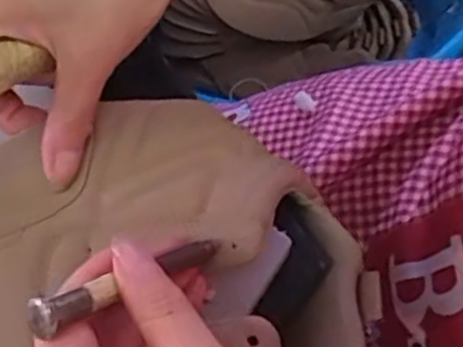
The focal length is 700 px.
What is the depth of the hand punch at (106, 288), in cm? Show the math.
Edge pixels: (28, 324), (216, 253)
Actual span ≈ 7.1 cm
Apparent span = sqrt((216 - 28)^2 + (324 - 253)^2) = 201 px
Distance = focal length * actual span / apparent span = 700 * 7.1 / 201 = 24.7 cm
